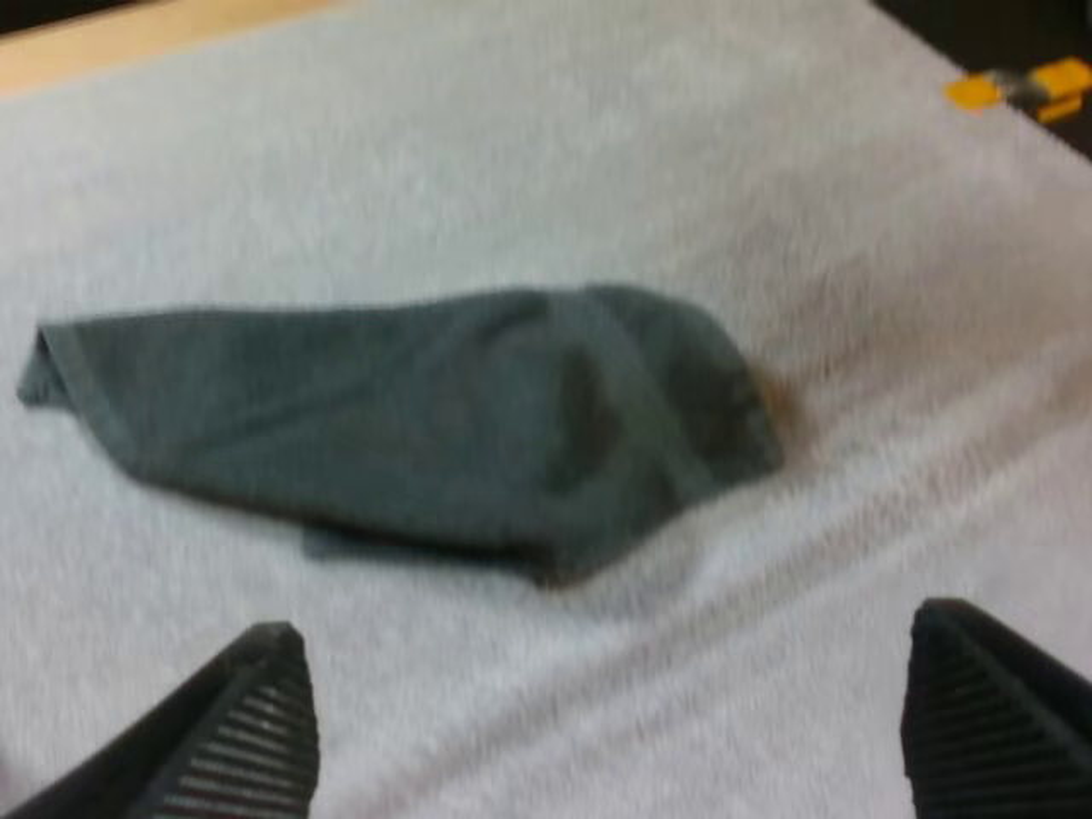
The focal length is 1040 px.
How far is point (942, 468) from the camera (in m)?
0.513
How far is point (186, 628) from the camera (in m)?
0.415
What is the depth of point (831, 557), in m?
0.473
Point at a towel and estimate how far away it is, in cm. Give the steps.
Location: (429, 418)
Endpoints: (109, 451), (770, 422)
Size in pixels = √((770 - 109)² + (451 - 422)²) = 662 px
True size ≈ 30.2 cm
Distance from the camera = focal length · true size / size in pixels = 1040 · 30.2 / 662 = 47.4 cm
